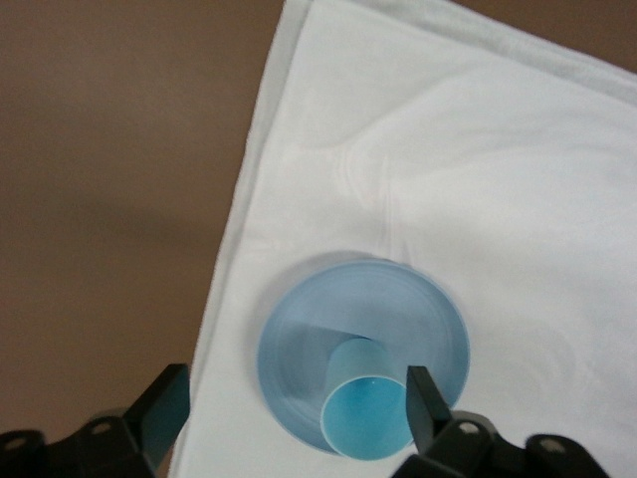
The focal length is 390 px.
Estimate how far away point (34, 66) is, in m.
0.323
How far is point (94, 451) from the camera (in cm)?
9.5
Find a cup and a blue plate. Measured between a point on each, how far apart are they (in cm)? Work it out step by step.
Cup: at (363, 415), depth ≈ 34.1 cm
Blue plate: at (374, 299), depth ≈ 36.3 cm
Gap in the image plane ≈ 10.1 cm
Depth gap = 36.3 - 34.1 = 2.2 cm
Distance = sqrt(gap in the image plane^2 + depth gap^2) = sqrt(10.1^2 + 2.2^2) = 10.3 cm
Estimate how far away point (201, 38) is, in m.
0.322
